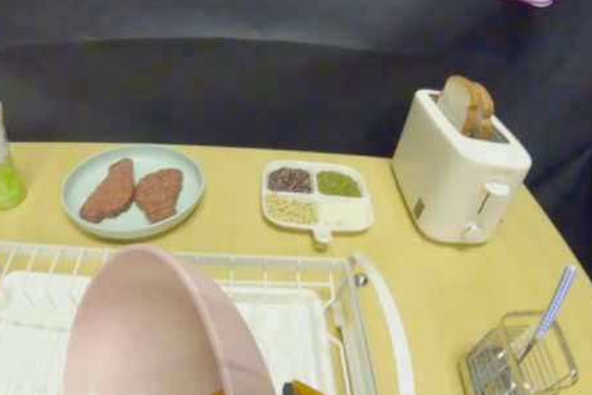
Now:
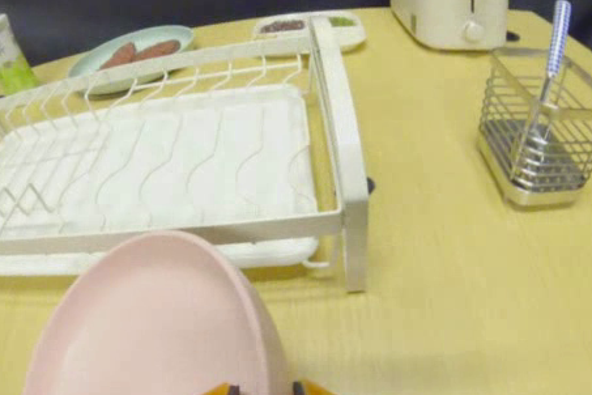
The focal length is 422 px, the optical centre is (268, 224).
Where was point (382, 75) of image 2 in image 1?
[377, 257]
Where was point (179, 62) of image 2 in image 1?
[208, 250]
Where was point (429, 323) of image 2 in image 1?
out of view
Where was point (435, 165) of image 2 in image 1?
[421, 381]
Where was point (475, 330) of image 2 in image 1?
out of view
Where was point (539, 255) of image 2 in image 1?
out of view
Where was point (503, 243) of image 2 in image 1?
out of view
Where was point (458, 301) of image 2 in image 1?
out of view
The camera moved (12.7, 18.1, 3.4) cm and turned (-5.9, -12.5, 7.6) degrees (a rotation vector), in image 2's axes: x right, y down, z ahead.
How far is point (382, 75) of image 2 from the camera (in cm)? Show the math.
In image 1: (377, 257)
Lens distortion: too large to triangulate
Depth: about 48.3 cm
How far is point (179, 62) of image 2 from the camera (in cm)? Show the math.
In image 1: (208, 250)
Lens distortion: too large to triangulate
Depth: about 40.2 cm
